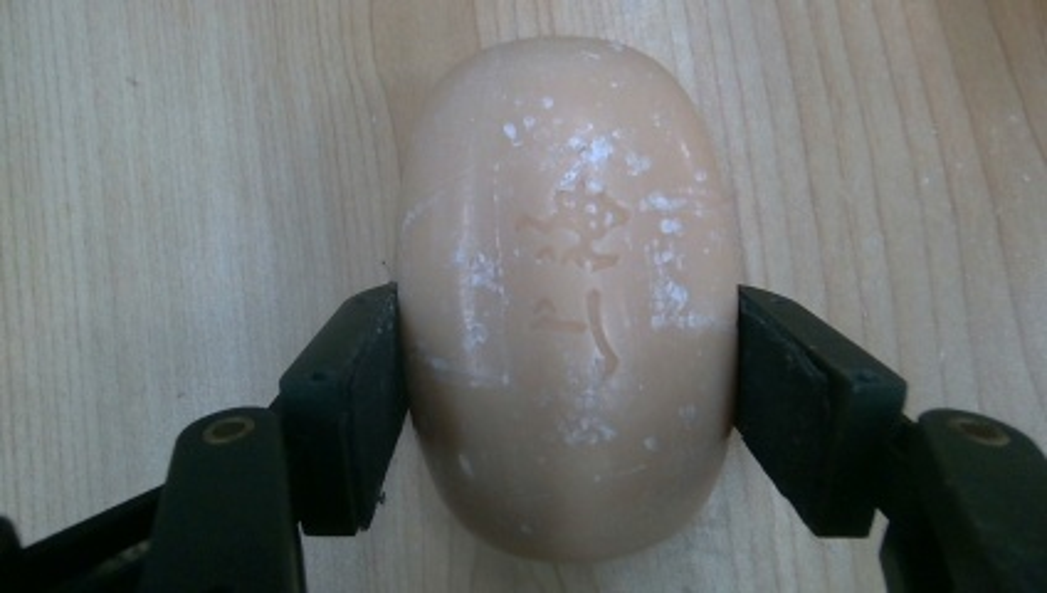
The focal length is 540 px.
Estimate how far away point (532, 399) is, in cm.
7.2
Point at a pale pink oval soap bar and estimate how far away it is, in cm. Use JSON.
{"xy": [571, 253], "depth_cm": 7.3}
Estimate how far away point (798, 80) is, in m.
0.114
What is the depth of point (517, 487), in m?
0.074
